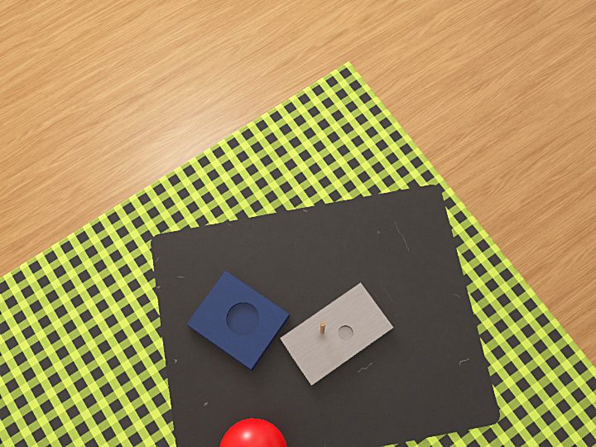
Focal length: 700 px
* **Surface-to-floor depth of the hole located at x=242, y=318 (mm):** 4
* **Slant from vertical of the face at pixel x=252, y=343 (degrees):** 90
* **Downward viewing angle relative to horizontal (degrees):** 72
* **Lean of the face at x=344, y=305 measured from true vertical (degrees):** 90
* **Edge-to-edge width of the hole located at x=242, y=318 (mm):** 30
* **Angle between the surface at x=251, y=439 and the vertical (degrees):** 65
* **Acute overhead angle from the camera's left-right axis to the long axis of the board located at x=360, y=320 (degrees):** 34
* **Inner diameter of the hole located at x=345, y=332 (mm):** 14
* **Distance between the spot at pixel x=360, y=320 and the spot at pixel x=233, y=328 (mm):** 116
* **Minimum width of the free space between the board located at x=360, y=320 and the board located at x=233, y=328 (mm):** 5
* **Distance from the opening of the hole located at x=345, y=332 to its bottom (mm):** 7
